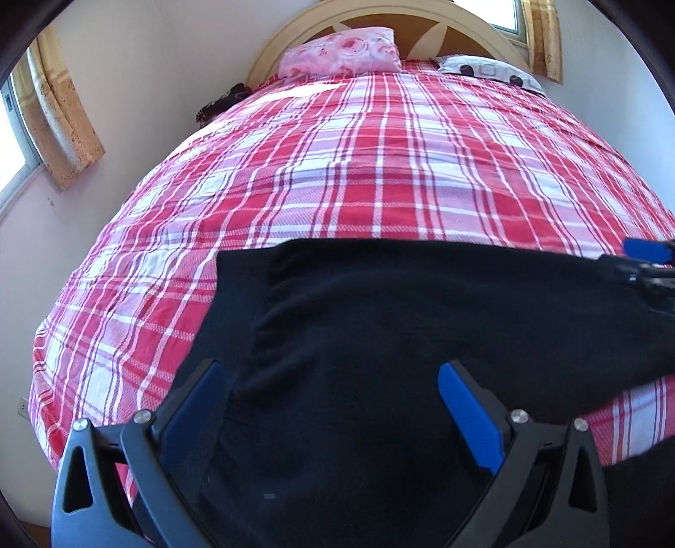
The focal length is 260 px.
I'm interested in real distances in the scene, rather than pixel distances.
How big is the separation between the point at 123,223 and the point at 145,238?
0.459 feet

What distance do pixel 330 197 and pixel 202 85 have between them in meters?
1.90

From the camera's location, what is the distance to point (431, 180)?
0.26 metres

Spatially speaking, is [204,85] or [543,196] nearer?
[543,196]

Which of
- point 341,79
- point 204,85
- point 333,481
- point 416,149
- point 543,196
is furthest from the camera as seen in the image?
point 204,85

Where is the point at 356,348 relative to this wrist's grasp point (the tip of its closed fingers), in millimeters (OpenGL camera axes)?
(16, -3, -25)

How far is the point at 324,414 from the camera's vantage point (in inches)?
5.25

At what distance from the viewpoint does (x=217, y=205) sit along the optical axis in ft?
1.00

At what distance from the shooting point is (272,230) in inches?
9.97

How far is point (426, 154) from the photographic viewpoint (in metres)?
0.29

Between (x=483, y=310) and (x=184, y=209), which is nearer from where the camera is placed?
(x=483, y=310)

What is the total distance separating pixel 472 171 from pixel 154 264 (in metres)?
0.41

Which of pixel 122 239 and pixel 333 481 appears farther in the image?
pixel 122 239

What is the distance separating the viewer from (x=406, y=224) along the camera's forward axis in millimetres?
229

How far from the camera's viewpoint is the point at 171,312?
0.691ft

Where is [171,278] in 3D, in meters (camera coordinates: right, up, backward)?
(-0.170, 0.009, -0.239)

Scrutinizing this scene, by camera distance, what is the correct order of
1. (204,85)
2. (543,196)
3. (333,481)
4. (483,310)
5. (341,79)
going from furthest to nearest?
(204,85) > (341,79) > (543,196) > (483,310) > (333,481)

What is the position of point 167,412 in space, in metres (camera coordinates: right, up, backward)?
(-0.055, -0.042, -0.067)

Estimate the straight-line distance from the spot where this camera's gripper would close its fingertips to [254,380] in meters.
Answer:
0.06

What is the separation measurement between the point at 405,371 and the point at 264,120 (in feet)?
2.12

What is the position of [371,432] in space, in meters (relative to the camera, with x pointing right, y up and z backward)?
(0.022, -0.078, -0.121)

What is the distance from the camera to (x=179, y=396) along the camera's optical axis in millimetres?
77

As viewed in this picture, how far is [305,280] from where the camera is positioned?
0.20 m

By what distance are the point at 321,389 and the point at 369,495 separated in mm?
68

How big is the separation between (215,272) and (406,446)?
0.705 ft

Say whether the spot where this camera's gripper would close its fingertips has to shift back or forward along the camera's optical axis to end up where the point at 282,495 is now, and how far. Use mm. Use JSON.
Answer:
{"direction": "back", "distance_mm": 29}

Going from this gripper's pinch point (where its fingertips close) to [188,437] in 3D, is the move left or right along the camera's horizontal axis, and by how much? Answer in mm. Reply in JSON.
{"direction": "left", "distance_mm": 50}
